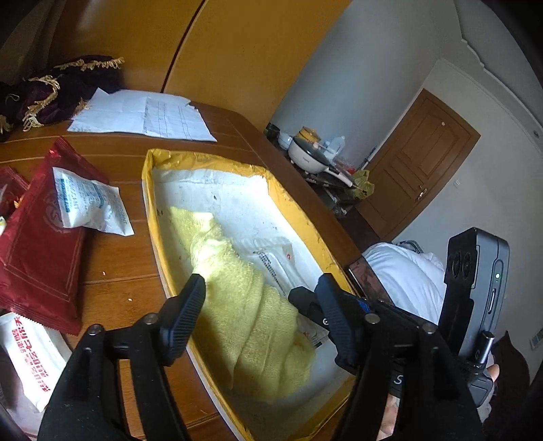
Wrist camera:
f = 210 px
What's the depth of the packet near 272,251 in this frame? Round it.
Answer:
0.26 m
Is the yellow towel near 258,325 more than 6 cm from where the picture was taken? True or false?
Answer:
true
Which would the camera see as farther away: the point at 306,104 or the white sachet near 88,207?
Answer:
the point at 306,104
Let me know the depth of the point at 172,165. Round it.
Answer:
0.22 m
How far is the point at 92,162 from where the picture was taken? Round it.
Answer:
0.21 m
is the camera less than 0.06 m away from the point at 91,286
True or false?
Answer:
false
